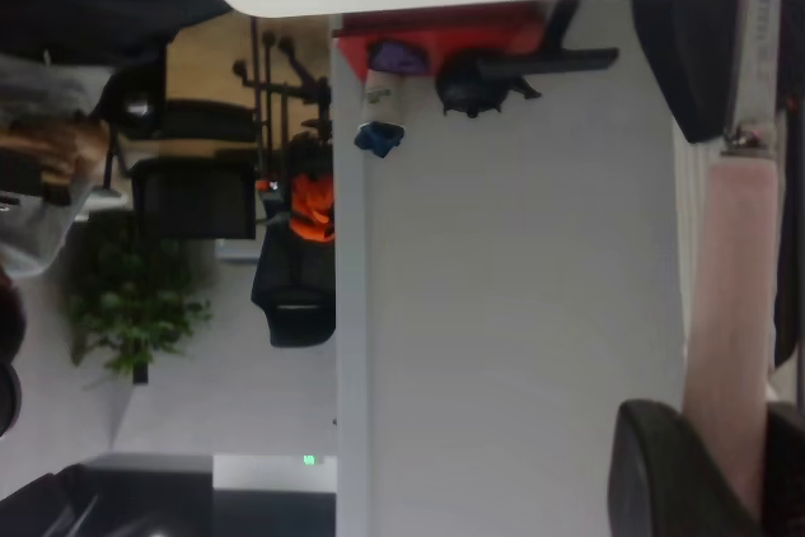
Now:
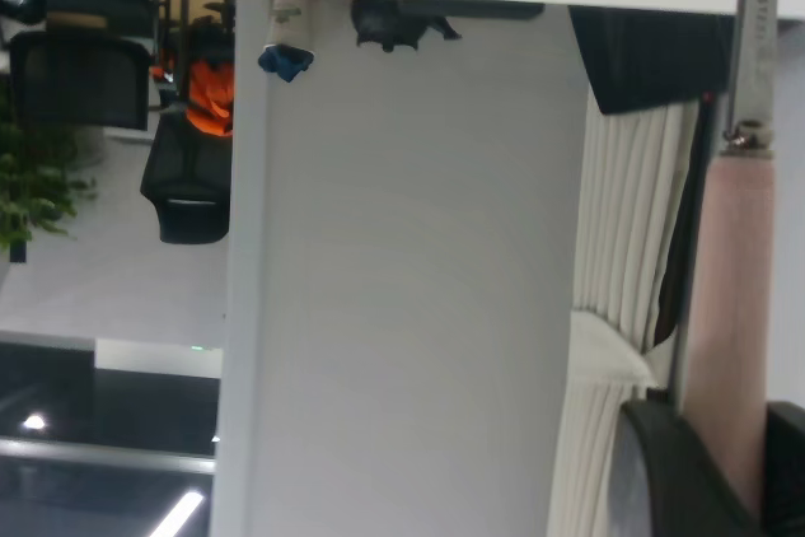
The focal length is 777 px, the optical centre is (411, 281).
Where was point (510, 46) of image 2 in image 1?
[591, 99]
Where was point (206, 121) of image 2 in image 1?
[308, 228]
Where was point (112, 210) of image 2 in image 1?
[225, 327]
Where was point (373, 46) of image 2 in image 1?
[458, 115]
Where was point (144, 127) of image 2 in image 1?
[253, 238]
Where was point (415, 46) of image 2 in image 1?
[498, 109]
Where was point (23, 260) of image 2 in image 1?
[145, 381]
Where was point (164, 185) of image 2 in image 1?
[273, 292]
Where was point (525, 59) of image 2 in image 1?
[607, 109]
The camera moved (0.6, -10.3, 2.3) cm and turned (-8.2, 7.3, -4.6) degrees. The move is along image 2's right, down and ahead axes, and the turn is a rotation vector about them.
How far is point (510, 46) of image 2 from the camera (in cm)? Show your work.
Match in image 1: (591, 99)
Lens distortion: small
With the camera's turn undone = (591, 99) rotated by (8.2, -7.3, 4.6) degrees = (513, -6)
Parallax in y = -6 − 46 = -52 px
Pixels from centre = -6 − 281 = -287 px
Depth = (focal length × move down − pixels from centre × move ahead) / parallax = (777 × (-10.3) − (-287) × 2.3) / (-52) = (-8003.1 − (-660.1)) / (-52) = -7343 / (-52) = 141.2 cm
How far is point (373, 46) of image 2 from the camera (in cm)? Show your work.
Match in image 1: (458, 115)
Lens distortion: small
With the camera's turn undone = (458, 115) rotated by (8.2, -7.3, 4.6) degrees = (377, -5)
Parallax in y = -5 − 46 = -51 px
Pixels from centre = -5 − 281 = -286 px
Depth = (focal length × move down − pixels from centre × move ahead) / parallax = (777 × (-10.3) − (-286) × 2.3) / (-51) = (-8003.1 − (-657.8)) / (-51) = -7345.3 / (-51) = 144.0 cm
